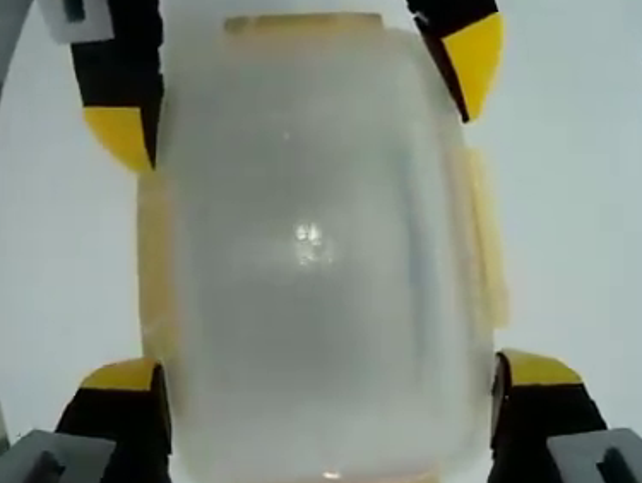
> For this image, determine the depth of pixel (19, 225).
About 16.8 centimetres.
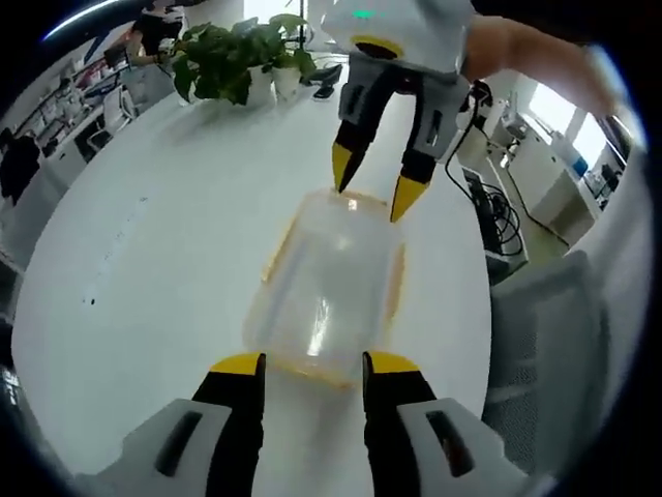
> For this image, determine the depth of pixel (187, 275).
About 23.6 centimetres.
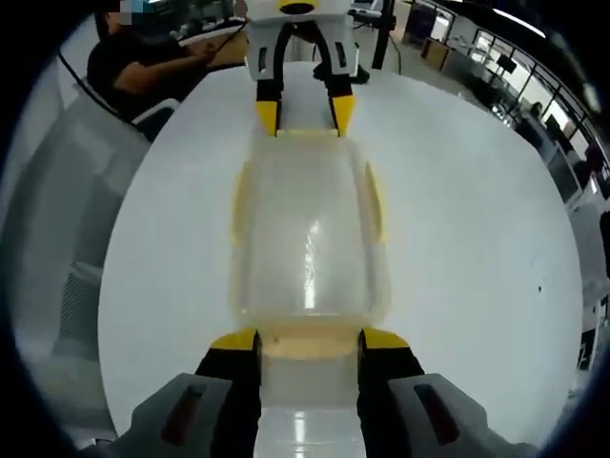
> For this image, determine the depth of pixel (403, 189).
About 18.2 centimetres.
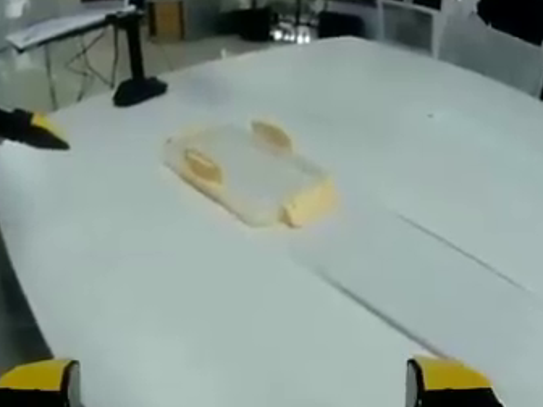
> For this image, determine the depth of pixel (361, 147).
About 41.1 centimetres.
